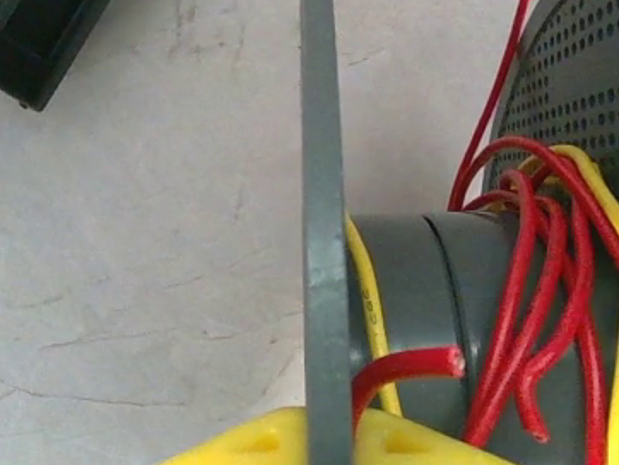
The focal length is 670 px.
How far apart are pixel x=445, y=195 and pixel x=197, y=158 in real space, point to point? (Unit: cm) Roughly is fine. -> 10 cm
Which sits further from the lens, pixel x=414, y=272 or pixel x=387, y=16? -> pixel x=387, y=16
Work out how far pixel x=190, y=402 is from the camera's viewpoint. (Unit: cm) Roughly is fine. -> 25 cm
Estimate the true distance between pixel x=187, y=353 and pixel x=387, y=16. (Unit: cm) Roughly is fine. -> 15 cm
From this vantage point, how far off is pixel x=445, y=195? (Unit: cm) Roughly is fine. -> 26 cm
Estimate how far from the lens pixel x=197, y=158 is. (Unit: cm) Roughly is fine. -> 25 cm
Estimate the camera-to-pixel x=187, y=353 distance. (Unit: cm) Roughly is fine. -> 25 cm
